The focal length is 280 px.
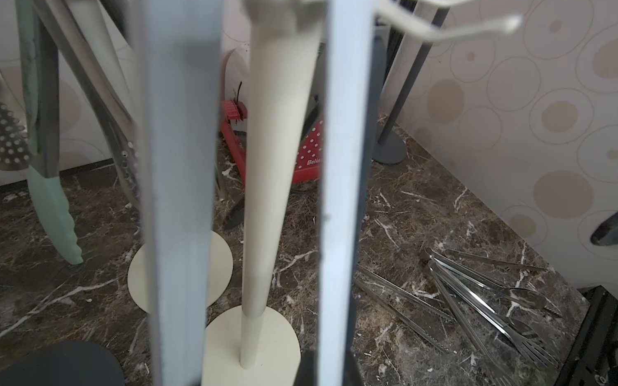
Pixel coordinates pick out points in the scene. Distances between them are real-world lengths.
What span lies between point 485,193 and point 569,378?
41.1 centimetres

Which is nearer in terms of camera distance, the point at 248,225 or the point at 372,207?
the point at 248,225

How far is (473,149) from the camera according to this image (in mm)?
699

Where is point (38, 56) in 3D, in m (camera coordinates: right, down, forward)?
(-0.135, -0.063, 0.150)

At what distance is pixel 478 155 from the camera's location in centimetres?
69.4

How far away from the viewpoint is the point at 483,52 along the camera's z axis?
2.038ft

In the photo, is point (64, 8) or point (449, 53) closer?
point (64, 8)

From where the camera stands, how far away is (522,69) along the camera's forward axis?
57.0cm

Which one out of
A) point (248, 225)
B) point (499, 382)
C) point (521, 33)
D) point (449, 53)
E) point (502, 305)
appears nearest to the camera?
point (248, 225)

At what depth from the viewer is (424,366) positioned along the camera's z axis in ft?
1.29

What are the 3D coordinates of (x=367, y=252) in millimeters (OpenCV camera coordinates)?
(110, 104, 500)

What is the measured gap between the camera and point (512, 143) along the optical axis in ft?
2.04

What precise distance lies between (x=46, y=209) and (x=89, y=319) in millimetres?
240

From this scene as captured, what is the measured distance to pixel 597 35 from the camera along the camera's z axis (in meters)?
0.47

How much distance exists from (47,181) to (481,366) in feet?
1.82

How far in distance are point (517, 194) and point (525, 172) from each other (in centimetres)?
5.4

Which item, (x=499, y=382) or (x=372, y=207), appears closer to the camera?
(x=499, y=382)

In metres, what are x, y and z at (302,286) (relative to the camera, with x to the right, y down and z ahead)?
(-0.010, 0.141, 0.436)

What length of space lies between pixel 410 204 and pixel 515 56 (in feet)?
1.20

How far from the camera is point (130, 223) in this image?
1.488 ft

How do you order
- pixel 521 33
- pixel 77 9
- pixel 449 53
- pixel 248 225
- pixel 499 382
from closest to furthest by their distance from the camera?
1. pixel 248 225
2. pixel 77 9
3. pixel 499 382
4. pixel 521 33
5. pixel 449 53

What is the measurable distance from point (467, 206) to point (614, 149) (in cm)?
26.8

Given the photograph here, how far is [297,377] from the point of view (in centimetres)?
7.7
